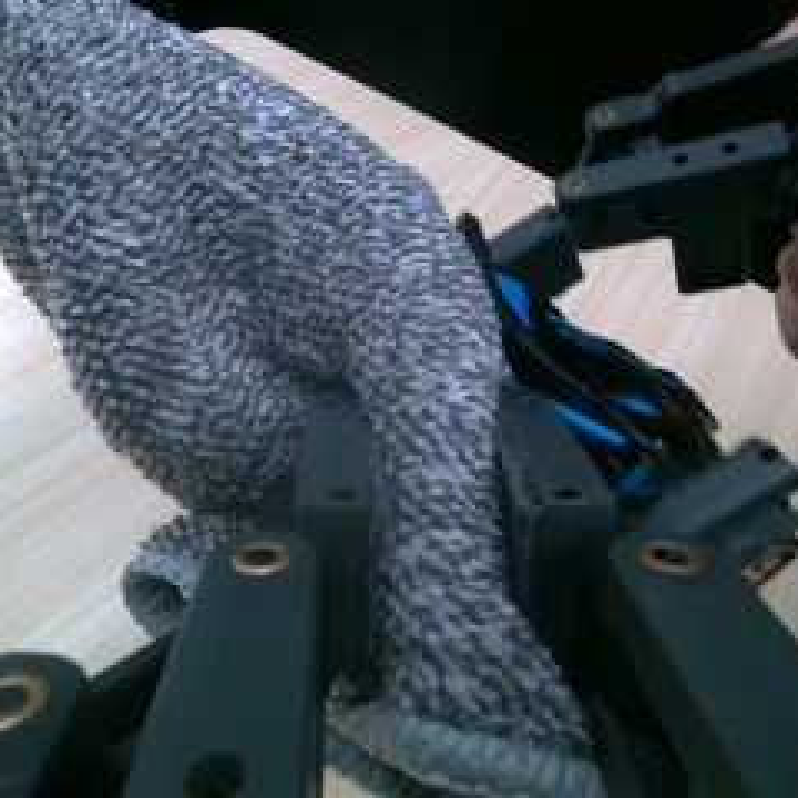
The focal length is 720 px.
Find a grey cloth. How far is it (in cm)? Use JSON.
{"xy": [234, 257], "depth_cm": 10.9}
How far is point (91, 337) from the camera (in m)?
0.103
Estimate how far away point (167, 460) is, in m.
0.109
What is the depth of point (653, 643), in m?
0.060
